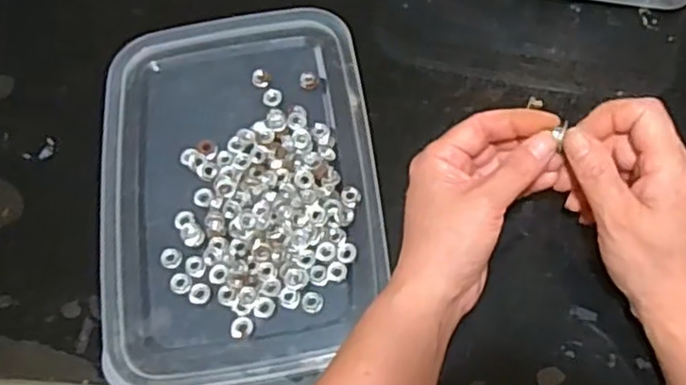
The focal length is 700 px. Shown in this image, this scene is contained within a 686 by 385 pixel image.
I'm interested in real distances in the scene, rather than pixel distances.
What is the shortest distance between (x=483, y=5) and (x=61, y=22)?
30.2 centimetres

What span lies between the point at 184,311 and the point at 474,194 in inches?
7.19

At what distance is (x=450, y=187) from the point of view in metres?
0.366

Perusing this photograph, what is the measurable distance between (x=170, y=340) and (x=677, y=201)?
0.936 ft

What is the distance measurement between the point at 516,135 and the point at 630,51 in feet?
0.438

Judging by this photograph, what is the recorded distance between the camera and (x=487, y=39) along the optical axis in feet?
1.544

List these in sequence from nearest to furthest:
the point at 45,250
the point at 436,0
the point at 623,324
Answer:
the point at 623,324 < the point at 45,250 < the point at 436,0

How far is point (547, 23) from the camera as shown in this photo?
1.538 ft

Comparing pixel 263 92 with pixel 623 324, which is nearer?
pixel 623 324

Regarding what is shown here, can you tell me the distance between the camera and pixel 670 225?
0.334m

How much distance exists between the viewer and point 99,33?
506 mm

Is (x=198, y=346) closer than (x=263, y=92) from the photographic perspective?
Yes

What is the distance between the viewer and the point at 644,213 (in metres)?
0.339

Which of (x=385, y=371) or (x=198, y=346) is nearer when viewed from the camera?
(x=385, y=371)

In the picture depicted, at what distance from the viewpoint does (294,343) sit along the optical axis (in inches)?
15.91

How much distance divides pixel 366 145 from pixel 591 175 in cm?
14.7

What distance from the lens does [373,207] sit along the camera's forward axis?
425mm

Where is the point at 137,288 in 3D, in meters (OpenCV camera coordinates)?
(-0.121, 0.057, 0.422)

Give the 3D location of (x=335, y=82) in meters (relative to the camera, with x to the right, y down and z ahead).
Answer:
(-0.004, -0.073, 0.465)

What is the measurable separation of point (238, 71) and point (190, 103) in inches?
1.52

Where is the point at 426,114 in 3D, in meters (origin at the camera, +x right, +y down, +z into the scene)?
(0.055, -0.051, 0.454)

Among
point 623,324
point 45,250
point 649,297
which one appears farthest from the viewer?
point 45,250

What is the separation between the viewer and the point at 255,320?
40.5cm
